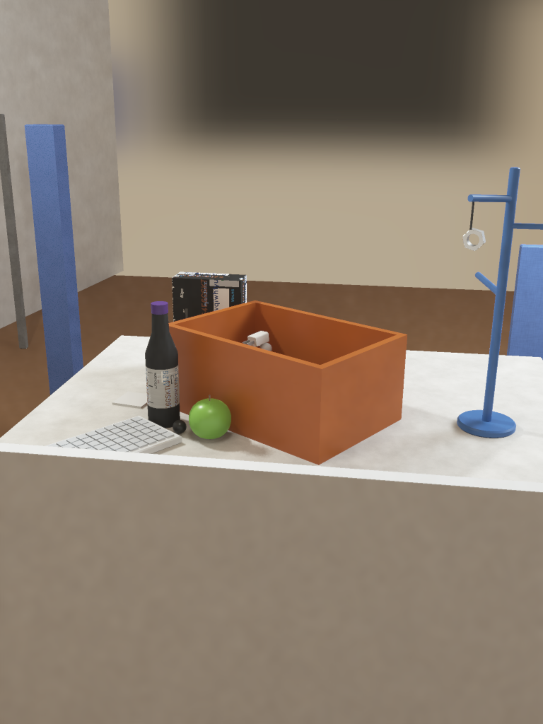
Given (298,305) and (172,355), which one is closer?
(172,355)

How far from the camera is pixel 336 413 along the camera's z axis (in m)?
1.225

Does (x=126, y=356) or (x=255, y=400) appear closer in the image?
(x=255, y=400)

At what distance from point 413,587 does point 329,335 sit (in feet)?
2.435

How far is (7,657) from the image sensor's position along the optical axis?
0.886 m

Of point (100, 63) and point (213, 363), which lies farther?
point (100, 63)

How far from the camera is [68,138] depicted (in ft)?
17.243

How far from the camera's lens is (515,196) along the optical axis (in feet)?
4.033

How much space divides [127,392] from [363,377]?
52.2 centimetres

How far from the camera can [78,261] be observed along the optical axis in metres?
5.550

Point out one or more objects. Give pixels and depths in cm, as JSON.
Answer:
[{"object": "nut", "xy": [469, 244], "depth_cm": 121.4}, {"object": "bottle", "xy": [162, 370], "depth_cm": 131.8}]

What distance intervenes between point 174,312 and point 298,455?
20.29 inches

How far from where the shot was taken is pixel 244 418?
4.302 feet

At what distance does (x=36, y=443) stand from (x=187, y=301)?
1.541ft

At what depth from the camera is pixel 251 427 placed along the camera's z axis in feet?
4.284

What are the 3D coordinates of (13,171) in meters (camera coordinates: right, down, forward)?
(-1.634, -1.208, 4.636)

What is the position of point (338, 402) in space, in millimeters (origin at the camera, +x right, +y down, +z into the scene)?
(112, 68, 1222)

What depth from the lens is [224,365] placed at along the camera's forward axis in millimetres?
1313
